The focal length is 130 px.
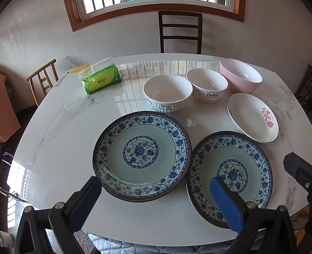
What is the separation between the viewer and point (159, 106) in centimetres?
28.2

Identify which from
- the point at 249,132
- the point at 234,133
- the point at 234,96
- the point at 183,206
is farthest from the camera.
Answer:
the point at 234,96

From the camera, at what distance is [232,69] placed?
37.6 centimetres

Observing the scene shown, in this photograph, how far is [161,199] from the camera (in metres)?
0.211

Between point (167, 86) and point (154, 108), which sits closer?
point (154, 108)

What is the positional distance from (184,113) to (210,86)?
0.136 meters

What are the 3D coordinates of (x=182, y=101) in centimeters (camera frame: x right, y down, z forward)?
(5.6, -5.5, 26.9)

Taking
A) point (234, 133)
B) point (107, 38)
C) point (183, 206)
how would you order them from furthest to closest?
point (107, 38), point (234, 133), point (183, 206)

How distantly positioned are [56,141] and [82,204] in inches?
13.52

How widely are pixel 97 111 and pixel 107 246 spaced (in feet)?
1.314

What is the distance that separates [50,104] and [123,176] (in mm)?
493

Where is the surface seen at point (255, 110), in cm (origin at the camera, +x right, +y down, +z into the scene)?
(30.7, -5.7, 31.8)

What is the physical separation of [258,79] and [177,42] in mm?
925

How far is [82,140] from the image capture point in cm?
30.2

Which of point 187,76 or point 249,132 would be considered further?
point 187,76

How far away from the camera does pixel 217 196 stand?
0.282 ft

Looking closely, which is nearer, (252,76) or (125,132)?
(125,132)

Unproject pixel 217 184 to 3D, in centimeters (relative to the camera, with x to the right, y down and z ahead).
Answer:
(5.0, 4.5, 9.0)

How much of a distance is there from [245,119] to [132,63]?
49.3 centimetres

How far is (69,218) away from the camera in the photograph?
0.167ft

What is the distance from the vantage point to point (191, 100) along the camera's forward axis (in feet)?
1.176

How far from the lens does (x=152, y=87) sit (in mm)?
330

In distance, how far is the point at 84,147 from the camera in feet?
0.948
